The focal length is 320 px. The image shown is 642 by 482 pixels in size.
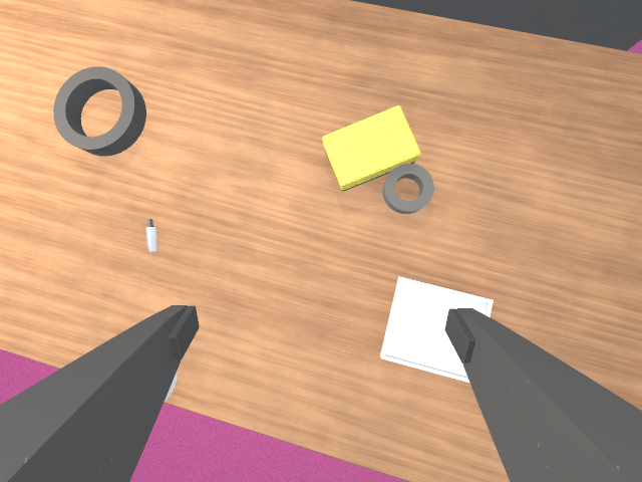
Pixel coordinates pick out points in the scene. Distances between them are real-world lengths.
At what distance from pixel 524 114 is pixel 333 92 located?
0.765 ft

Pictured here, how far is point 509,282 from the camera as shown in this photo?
1.213 feet

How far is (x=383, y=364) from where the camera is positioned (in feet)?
1.22

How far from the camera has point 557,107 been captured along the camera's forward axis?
15.02 inches

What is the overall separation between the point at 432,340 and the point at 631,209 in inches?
10.79

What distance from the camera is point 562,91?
1.255ft

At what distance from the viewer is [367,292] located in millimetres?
381

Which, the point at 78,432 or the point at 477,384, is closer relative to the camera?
the point at 78,432

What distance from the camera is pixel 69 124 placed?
0.40 meters

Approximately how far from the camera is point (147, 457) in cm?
108.3

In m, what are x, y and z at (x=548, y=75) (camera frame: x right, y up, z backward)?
(0.276, 0.200, -0.385)

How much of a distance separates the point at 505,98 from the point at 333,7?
0.25 m

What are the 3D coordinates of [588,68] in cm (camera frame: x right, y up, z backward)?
(32.2, 20.7, -38.2)

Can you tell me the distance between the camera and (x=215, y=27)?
424 mm

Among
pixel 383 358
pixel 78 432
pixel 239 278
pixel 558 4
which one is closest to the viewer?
pixel 78 432

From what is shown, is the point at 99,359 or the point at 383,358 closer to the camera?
the point at 99,359

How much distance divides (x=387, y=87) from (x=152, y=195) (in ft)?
1.08
